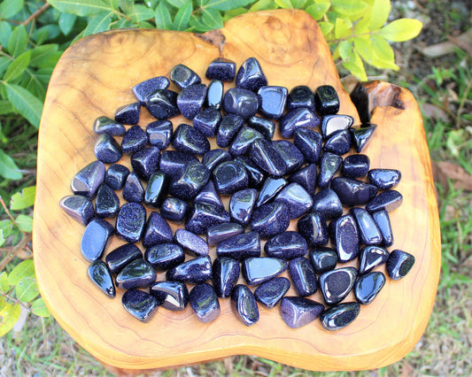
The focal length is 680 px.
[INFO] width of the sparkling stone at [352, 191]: 16 mm.
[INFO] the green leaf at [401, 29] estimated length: 26 mm.
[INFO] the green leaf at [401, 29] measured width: 13 mm.
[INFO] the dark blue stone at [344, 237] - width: 16 mm.
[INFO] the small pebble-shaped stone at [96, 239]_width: 15 mm.
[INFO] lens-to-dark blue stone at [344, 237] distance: 401 mm.
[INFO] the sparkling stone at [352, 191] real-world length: 27 mm.
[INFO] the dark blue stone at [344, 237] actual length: 27 mm.
